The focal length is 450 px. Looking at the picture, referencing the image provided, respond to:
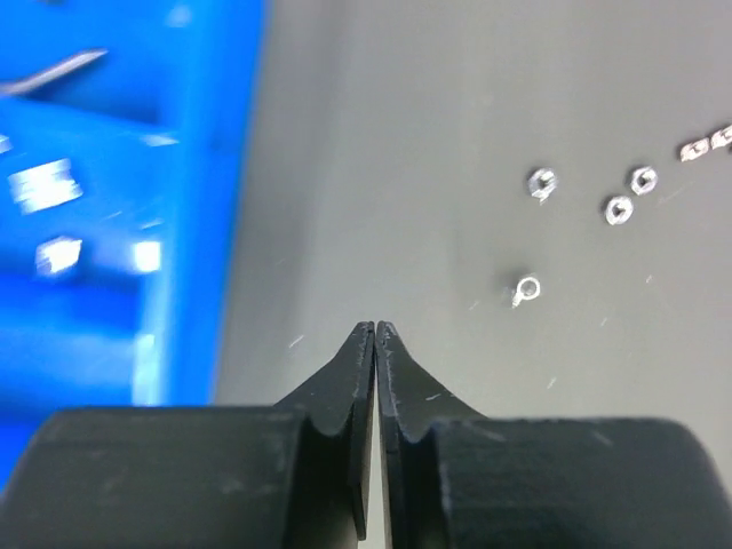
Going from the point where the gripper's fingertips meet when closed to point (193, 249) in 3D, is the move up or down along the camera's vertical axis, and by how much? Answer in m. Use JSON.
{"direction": "up", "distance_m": 0.029}

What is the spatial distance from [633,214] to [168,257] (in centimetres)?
23.4

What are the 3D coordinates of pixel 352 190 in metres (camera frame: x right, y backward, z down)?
(-0.010, -0.236, -0.045)

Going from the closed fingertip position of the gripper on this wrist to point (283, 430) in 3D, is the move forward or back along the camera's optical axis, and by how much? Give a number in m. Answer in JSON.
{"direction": "back", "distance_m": 0.113}

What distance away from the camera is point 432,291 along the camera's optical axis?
0.25 metres

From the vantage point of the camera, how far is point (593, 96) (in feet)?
0.76

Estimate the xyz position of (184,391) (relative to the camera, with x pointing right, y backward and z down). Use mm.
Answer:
(-80, -190, 50)

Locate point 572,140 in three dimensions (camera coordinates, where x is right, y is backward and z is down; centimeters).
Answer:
(10.7, -23.6, -7.2)

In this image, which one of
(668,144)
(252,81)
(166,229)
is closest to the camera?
(166,229)

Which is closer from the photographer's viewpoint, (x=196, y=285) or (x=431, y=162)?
(x=196, y=285)

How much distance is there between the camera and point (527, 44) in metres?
0.23

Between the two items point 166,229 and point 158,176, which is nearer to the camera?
point 166,229

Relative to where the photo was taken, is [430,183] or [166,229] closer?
[166,229]

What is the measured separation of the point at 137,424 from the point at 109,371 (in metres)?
0.25

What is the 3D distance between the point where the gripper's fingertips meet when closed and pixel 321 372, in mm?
51

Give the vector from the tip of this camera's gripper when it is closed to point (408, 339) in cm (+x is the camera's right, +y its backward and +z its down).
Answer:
(2.0, -10.1, 1.7)

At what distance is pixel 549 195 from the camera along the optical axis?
24.0 centimetres

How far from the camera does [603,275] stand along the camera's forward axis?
0.25 metres

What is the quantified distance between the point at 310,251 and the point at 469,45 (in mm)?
134

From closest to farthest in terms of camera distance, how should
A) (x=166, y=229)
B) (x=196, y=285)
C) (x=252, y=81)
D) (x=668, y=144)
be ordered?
(x=166, y=229), (x=196, y=285), (x=252, y=81), (x=668, y=144)

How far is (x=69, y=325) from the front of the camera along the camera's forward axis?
0.21m

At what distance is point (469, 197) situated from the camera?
23.9 centimetres

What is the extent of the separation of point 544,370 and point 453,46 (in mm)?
184

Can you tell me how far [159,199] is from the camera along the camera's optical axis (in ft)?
0.75

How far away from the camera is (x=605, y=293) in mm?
251

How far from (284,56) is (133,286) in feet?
0.47

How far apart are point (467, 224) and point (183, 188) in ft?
0.48
